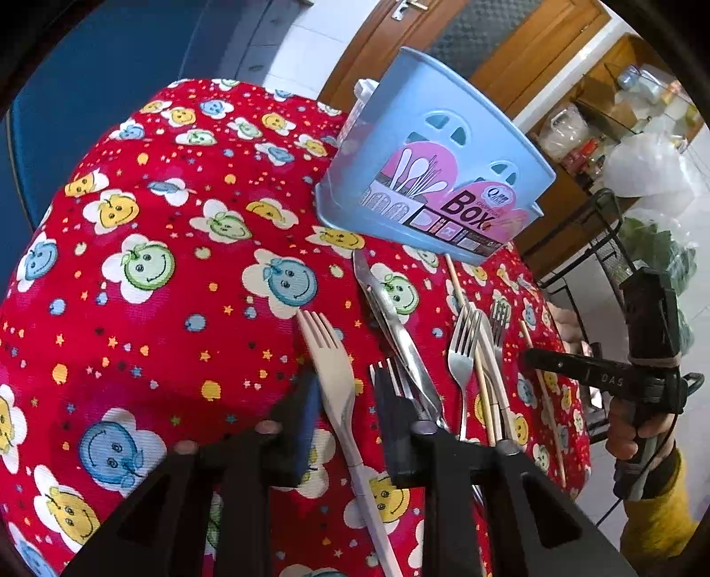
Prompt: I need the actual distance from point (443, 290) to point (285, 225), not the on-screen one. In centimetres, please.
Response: Close to 12.7 cm.

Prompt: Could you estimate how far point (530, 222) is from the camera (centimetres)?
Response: It's 21.7 cm away.

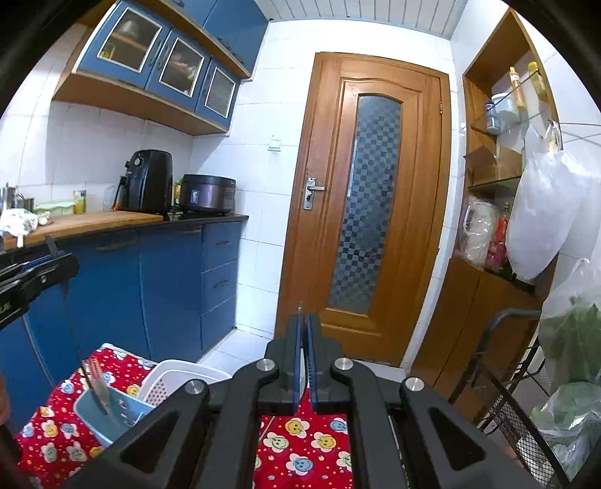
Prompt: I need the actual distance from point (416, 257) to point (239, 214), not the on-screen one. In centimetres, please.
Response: Close to 105.5 cm.

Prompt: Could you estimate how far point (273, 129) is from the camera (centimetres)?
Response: It's 122.6 cm away.

